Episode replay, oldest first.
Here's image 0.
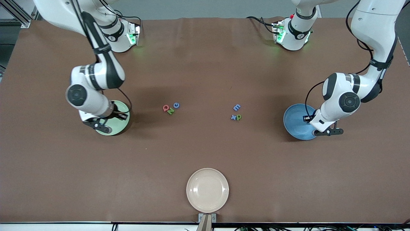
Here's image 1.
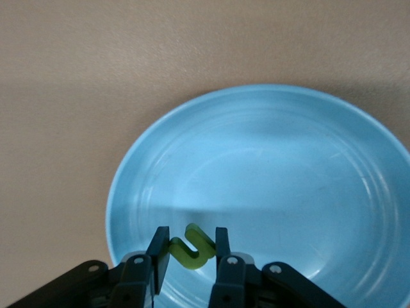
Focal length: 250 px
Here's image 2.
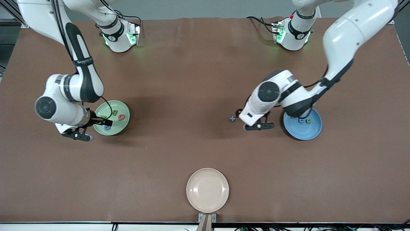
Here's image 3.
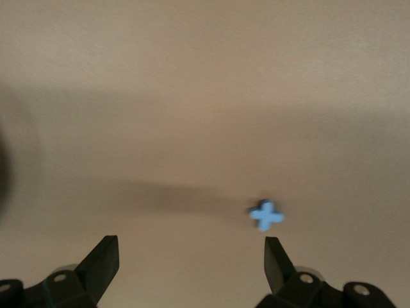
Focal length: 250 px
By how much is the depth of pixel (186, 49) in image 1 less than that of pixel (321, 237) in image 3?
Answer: 8.9cm
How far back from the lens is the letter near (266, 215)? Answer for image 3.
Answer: 23.2cm
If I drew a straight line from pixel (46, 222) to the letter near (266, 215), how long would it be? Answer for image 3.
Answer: 22.1cm
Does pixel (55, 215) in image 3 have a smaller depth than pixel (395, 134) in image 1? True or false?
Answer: false
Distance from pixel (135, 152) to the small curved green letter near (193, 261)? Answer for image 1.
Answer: 7.6cm
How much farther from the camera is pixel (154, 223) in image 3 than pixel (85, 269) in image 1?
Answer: 14.0cm
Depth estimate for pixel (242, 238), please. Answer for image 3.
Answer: 24.8cm
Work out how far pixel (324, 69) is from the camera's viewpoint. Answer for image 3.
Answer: 20.5cm
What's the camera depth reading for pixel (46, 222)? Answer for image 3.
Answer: 25.3cm
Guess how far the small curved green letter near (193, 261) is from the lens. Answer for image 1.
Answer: 15.1cm
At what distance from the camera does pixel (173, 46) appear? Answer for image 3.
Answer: 20.5cm
